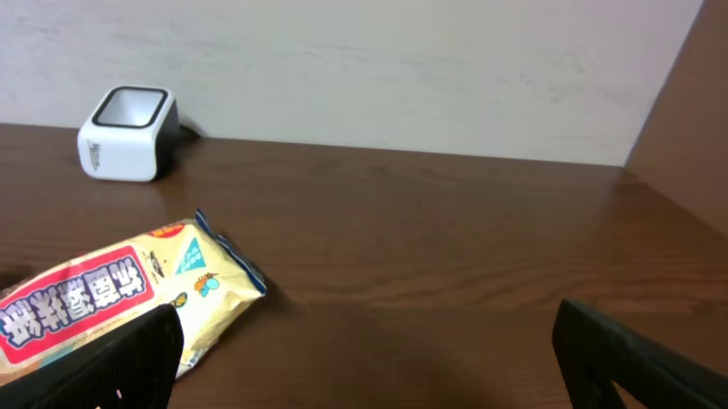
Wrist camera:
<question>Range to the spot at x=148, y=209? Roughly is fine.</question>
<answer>Approximately 41 centimetres</answer>
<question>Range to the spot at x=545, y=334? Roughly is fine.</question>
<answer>Approximately 32 centimetres</answer>
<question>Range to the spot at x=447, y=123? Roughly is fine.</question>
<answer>Approximately 62 centimetres</answer>
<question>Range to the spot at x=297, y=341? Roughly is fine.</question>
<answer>Approximately 28 centimetres</answer>
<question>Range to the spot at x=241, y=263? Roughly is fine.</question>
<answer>Approximately 28 centimetres</answer>
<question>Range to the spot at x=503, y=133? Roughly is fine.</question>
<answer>Approximately 63 centimetres</answer>
